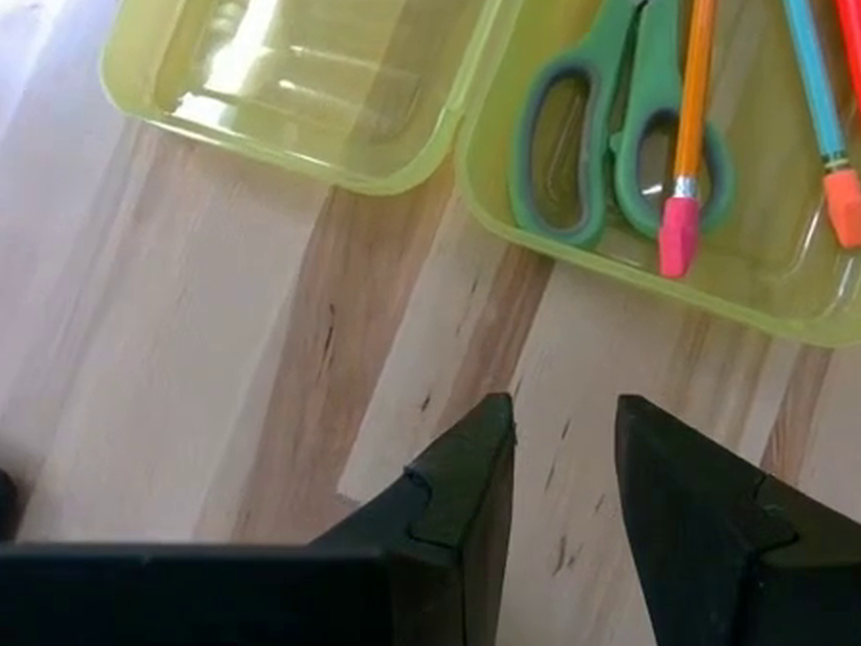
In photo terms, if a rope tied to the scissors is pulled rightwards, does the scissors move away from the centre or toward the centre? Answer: away from the centre
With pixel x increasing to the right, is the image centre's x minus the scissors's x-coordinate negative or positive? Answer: negative
